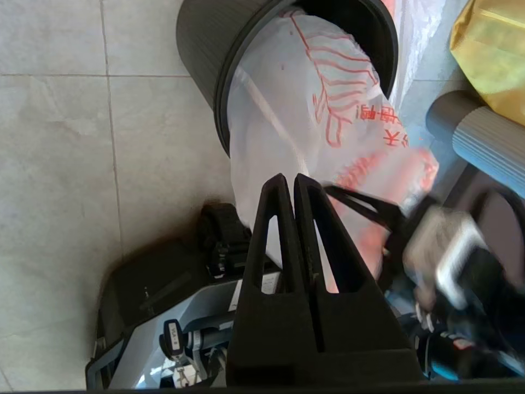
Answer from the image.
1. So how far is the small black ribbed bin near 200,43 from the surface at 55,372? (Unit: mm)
Around 967 mm.
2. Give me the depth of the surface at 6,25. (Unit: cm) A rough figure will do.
Estimated at 49 cm.
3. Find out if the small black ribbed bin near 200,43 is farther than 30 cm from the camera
yes
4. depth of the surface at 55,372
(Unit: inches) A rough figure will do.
The surface at 55,372 sits about 38 in away.
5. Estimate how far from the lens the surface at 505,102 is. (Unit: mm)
It's roughly 840 mm from the lens.
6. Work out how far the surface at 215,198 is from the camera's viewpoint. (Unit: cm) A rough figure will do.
Depth: 85 cm.
